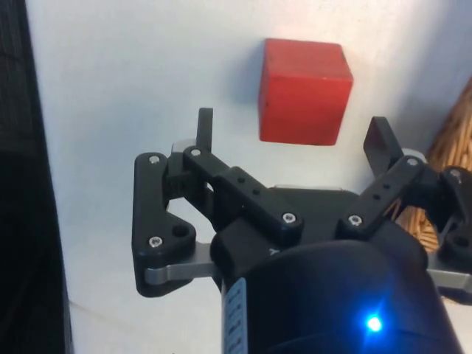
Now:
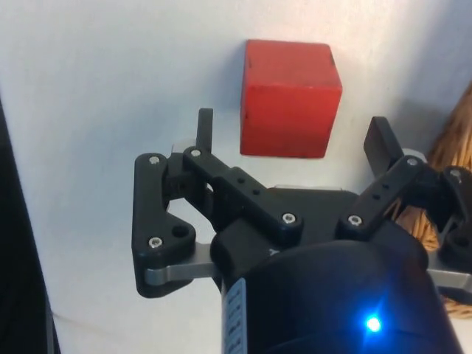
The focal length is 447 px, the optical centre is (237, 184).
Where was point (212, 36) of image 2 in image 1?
[235, 34]
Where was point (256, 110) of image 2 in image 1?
[275, 99]
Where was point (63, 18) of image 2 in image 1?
[103, 15]
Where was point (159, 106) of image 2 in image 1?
[183, 99]
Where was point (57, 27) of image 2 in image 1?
[97, 23]
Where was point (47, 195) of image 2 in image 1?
[73, 182]
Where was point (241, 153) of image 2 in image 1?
[260, 139]
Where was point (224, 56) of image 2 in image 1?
[245, 53]
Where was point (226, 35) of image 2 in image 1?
[248, 34]
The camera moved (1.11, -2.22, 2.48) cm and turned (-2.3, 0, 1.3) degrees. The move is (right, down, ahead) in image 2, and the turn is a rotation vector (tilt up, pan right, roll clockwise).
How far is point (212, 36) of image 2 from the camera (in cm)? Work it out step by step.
Same point in image 1: (235, 34)
Lens distortion: small
Corrected for the turn = (235, 34) rotated by (2.3, 0, -1.3) degrees = (231, 14)
Parallax in y = 14 - 36 = -22 px
Pixels from centre = 14 - 184 = -170 px
Depth = (focal length * move down - pixels from centre * move ahead) / parallax = (447 * (-2.22) - (-170) * 2.48) / (-22) = (-992.34 - (-421.6)) / (-22) = -570.74 / (-22) = 25.9 cm
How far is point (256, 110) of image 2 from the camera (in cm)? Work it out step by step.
Same point in image 1: (275, 99)
Lens distortion: small
Corrected for the turn = (275, 99) rotated by (2.3, 0, -1.3) degrees = (273, 79)
Parallax in y = 79 - 110 = -31 px
Pixels from centre = 79 - 184 = -105 px
Depth = (focal length * move down - pixels from centre * move ahead) / parallax = (447 * (-2.22) - (-105) * 2.48) / (-31) = (-992.34 - (-260.4)) / (-31) = -731.94 / (-31) = 23.6 cm
